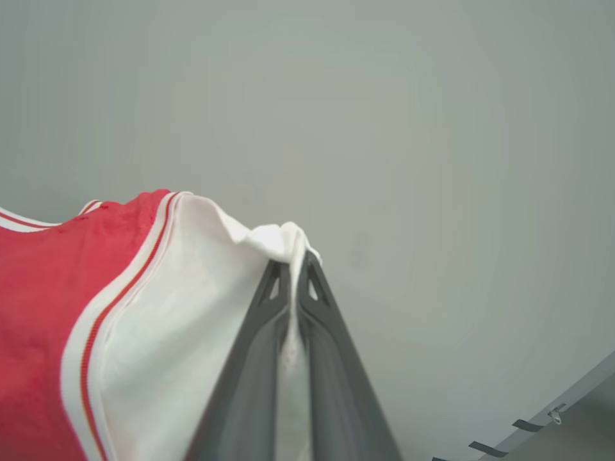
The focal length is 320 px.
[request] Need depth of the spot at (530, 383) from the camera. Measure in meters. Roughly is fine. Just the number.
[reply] 0.47
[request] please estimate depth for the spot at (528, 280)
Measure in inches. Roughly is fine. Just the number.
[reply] 15
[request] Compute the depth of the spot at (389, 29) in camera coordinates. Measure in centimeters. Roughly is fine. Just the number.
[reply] 30
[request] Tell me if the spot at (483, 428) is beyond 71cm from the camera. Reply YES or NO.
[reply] NO
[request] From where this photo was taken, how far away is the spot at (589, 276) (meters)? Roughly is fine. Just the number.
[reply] 0.38
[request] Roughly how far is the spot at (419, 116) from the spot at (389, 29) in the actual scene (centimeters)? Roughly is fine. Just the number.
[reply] 9
